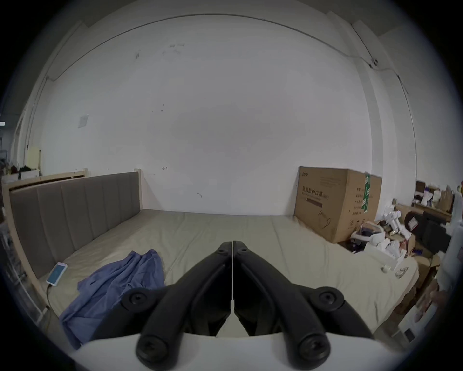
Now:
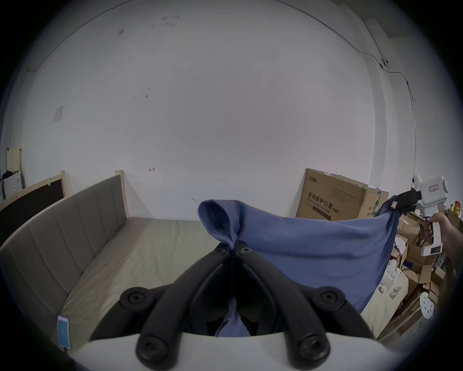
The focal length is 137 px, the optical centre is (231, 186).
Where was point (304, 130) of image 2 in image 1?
[293, 132]
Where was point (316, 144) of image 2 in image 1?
[307, 144]
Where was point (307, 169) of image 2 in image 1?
[300, 167]
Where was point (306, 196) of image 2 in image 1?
[300, 191]
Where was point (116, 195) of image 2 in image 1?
[133, 187]
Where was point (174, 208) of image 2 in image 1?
[181, 202]
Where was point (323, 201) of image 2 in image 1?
[314, 191]
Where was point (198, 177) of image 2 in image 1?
[202, 175]
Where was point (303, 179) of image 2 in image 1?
[297, 176]
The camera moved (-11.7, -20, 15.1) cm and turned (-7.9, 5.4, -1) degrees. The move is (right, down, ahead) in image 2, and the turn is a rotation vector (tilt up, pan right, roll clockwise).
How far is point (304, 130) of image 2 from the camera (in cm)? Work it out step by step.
Match in image 1: (293, 132)
Lens distortion: too large to triangulate
Estimated depth ≈ 100.8 cm
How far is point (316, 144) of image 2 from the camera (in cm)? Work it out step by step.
Match in image 1: (307, 144)
Lens distortion: too large to triangulate
Estimated depth ≈ 106.5 cm
